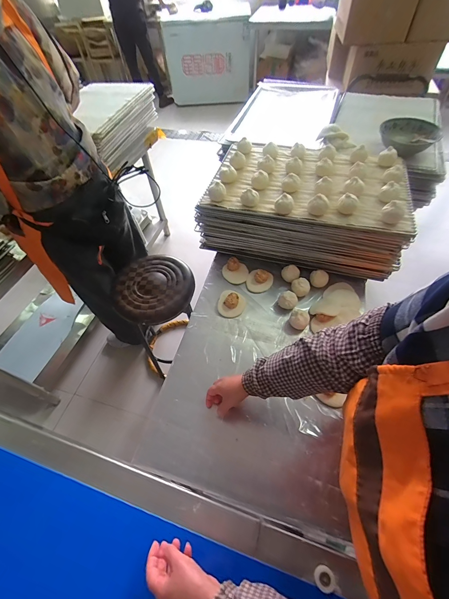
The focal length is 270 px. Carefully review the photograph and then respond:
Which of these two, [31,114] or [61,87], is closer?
[31,114]

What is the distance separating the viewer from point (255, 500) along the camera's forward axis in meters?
0.541

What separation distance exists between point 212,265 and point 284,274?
240 mm

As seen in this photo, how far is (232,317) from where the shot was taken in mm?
774

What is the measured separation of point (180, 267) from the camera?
1087mm

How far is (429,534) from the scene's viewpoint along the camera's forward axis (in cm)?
19.7

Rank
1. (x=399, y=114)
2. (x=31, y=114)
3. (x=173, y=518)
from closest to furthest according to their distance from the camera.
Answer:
1. (x=173, y=518)
2. (x=31, y=114)
3. (x=399, y=114)

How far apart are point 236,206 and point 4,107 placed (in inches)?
23.03

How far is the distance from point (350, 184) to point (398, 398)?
720 mm

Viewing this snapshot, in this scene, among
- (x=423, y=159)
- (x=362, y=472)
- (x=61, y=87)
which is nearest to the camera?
(x=362, y=472)

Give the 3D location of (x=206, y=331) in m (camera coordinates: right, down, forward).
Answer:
(-0.052, 0.089, 0.749)

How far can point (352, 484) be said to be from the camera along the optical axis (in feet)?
0.935

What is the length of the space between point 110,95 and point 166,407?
161.2cm

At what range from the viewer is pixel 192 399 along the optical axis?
0.658 metres

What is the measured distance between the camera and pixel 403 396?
23.9cm

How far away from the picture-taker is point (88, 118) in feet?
4.593

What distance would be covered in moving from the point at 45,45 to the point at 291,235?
809 millimetres

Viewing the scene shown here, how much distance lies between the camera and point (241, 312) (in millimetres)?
782

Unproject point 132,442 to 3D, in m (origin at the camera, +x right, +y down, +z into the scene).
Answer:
(-0.438, 0.676, 1.266)

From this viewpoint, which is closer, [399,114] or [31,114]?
[31,114]

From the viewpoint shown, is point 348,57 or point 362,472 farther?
point 348,57

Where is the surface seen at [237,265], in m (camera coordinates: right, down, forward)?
(0.042, -0.110, 0.860)

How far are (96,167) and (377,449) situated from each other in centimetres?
97.3
